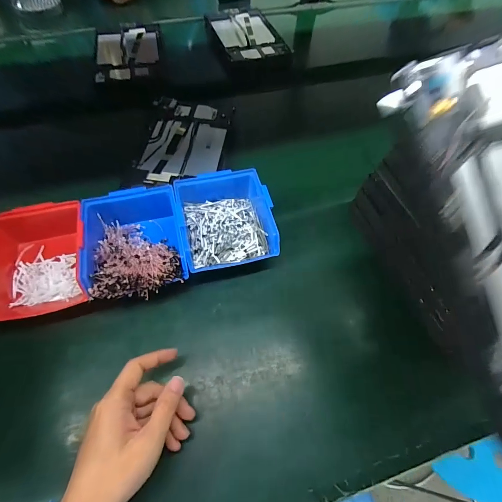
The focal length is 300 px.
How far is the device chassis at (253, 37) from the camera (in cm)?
73.7
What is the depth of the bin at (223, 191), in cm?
43.1
